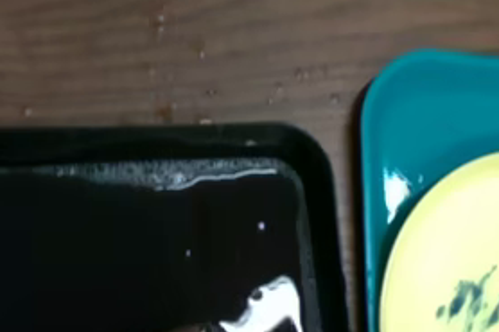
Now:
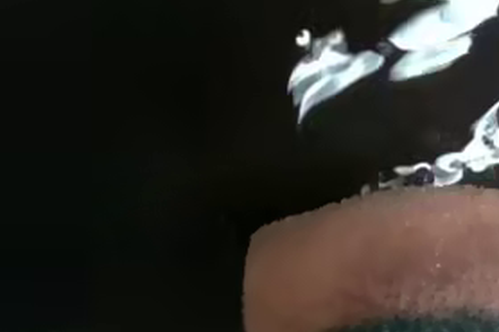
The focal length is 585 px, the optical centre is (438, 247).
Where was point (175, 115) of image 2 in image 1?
[88, 311]
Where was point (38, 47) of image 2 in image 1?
[12, 285]
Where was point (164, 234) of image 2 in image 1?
out of view
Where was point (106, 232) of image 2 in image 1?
out of view
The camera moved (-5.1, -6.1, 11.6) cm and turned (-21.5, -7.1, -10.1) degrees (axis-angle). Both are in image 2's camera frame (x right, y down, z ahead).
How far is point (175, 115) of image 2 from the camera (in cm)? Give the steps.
In image 1: (88, 311)
Lens distortion: small
Corrected for the turn = (88, 311) rotated by (21.5, 7.1, 10.1) degrees = (180, 35)
Parallax in y = 35 - 115 = -80 px
Pixels from centre = 35 - 247 = -212 px
Depth = (focal length · move down - pixels from centre · move ahead) / parallax = (585 · (-6.1) - (-212) · 11.6) / (-80) = (-3568.5 - (-2459.2)) / (-80) = -1109.3 / (-80) = 13.9 cm
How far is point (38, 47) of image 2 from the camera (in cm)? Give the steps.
In image 1: (12, 285)
Lens distortion: too large to triangulate
Estimated depth ≈ 12.4 cm
